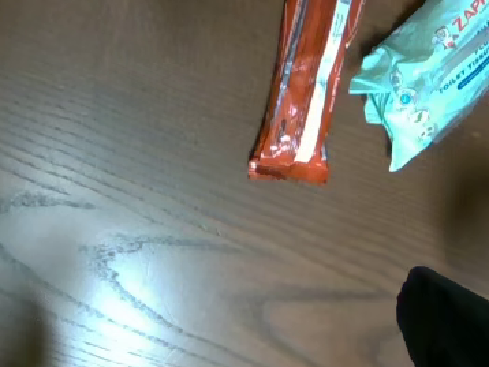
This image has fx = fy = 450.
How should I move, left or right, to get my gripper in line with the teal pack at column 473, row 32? Right
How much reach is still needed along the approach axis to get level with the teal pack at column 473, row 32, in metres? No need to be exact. 0.18 m
